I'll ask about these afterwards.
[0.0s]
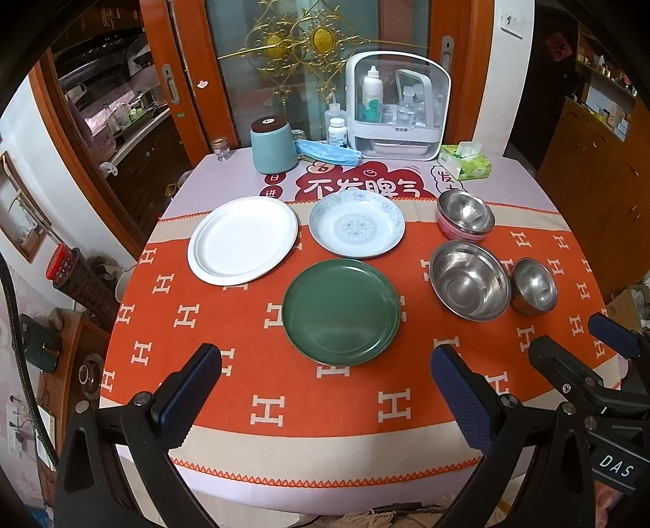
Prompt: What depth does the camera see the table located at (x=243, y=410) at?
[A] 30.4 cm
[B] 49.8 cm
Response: [A] 30.4 cm

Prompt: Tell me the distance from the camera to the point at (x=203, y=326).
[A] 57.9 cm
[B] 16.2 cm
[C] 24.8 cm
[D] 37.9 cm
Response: [D] 37.9 cm

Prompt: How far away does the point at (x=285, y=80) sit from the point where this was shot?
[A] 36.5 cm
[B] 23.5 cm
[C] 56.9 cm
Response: [C] 56.9 cm

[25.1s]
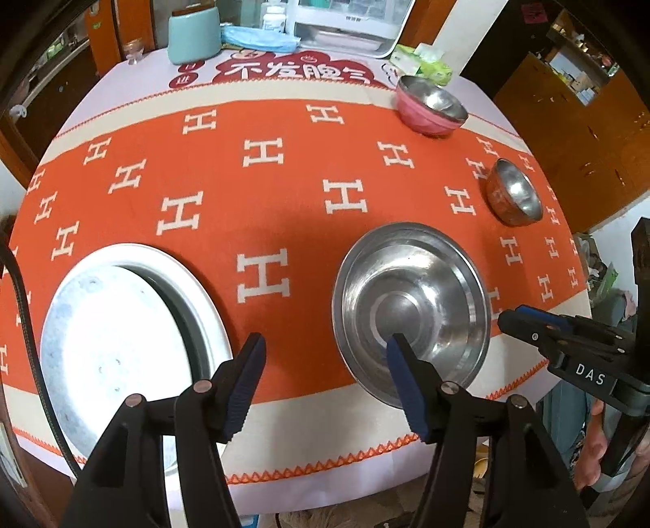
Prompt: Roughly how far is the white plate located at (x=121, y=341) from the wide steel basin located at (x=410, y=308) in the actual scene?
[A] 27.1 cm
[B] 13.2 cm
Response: [A] 27.1 cm

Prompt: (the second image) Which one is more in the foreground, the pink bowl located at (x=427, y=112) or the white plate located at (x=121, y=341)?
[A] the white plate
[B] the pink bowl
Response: [A] the white plate

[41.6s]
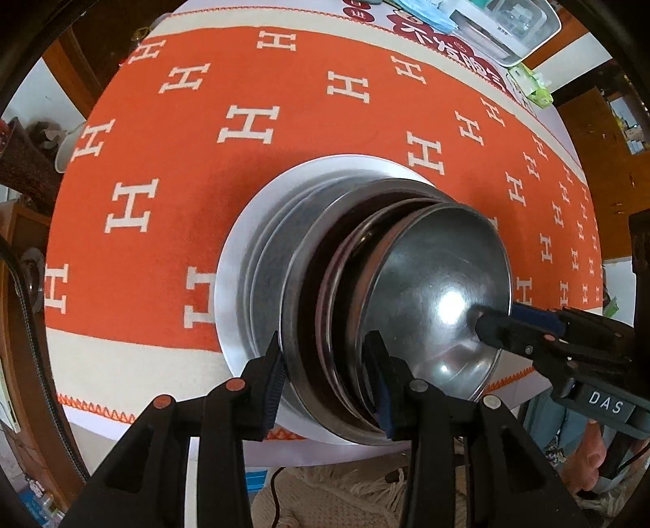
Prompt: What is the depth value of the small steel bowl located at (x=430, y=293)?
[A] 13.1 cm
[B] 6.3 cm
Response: [A] 13.1 cm

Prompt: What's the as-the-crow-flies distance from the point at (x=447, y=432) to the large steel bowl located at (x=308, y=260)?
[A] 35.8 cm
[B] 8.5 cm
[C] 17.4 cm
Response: [B] 8.5 cm

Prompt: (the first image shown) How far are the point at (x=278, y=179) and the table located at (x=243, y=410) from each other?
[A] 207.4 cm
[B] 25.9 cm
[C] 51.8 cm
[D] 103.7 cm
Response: [C] 51.8 cm

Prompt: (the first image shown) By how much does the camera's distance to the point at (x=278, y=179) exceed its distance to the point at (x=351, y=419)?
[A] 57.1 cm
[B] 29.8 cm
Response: [B] 29.8 cm

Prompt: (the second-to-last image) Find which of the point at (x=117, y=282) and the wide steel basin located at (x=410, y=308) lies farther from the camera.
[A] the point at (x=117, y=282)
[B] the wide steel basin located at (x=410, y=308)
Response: [B] the wide steel basin located at (x=410, y=308)

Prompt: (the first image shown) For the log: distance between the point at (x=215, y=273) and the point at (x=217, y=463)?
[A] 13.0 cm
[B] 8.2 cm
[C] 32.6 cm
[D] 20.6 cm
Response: [C] 32.6 cm

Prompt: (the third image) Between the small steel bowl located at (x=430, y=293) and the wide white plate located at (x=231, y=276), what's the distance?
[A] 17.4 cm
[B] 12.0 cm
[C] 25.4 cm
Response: [B] 12.0 cm

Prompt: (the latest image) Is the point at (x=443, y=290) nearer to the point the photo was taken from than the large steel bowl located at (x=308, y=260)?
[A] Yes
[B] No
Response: [B] No

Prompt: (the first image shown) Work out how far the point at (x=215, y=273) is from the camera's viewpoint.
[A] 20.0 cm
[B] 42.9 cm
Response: [B] 42.9 cm

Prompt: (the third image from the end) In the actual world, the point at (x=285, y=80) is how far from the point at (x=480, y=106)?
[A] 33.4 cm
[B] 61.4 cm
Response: [B] 61.4 cm

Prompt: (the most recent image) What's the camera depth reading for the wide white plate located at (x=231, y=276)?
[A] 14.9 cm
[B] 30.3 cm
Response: [A] 14.9 cm

